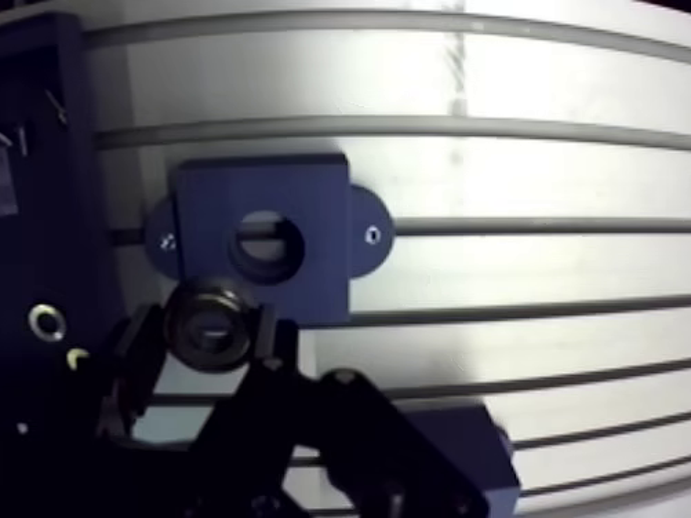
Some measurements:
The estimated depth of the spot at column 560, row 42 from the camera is 23 centimetres.
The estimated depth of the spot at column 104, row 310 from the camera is 25 centimetres.
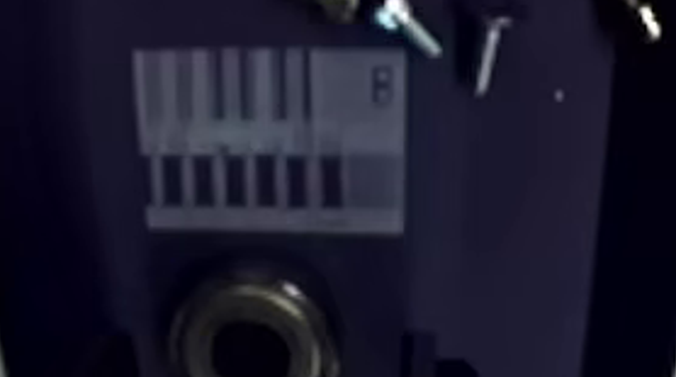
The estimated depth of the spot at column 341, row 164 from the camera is 17 centimetres.
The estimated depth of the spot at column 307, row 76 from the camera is 17 centimetres.
